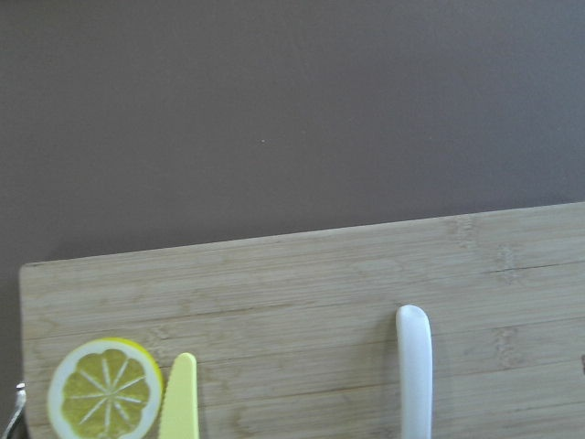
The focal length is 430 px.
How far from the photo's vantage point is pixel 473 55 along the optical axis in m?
0.266

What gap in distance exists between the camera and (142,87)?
0.848 feet

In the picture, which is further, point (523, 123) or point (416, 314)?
point (523, 123)

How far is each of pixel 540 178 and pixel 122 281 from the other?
0.251 metres

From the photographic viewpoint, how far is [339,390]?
0.736 ft

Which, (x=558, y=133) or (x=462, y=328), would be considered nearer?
(x=462, y=328)

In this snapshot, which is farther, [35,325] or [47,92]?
[47,92]

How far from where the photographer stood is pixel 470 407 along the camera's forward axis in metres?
0.225

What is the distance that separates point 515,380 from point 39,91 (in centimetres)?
31.9

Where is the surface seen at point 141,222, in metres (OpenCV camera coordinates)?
(-0.089, 0.000, 0.249)

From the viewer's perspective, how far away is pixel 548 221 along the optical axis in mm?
238

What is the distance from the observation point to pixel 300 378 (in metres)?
0.225

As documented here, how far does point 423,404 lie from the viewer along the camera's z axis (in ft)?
0.681

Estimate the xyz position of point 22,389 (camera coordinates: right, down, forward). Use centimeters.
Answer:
(-14.7, 9.1, 23.0)

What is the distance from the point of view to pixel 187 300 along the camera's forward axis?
22.8cm

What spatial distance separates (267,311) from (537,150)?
0.190m

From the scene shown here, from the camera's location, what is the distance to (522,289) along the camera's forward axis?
0.233 metres

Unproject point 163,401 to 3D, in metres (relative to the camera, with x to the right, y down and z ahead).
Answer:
(-0.067, 0.093, 0.220)

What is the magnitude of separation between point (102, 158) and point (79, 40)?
7.6cm

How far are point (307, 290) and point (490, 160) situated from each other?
137 mm

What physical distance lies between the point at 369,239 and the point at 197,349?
0.110m
